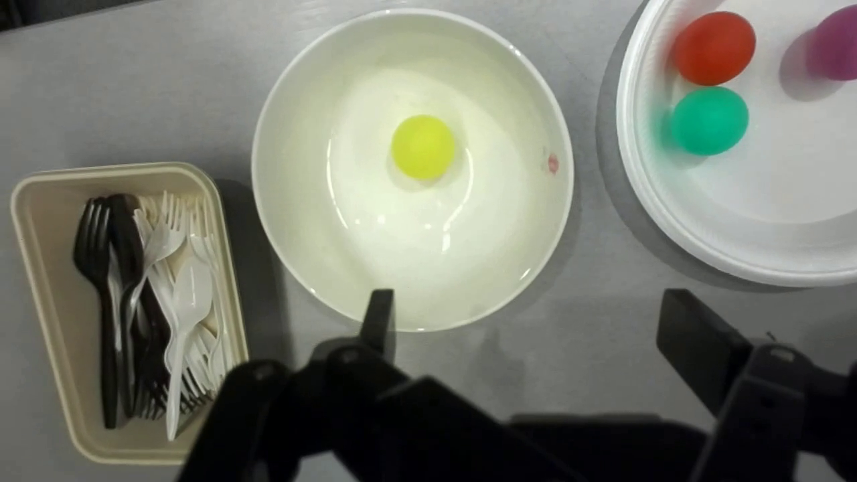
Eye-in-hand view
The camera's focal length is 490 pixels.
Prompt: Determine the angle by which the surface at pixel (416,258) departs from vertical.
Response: 58 degrees

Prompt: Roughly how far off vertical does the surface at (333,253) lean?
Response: 25 degrees

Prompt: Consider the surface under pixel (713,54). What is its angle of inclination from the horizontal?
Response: 39 degrees

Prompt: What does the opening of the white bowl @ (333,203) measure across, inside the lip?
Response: 17 cm

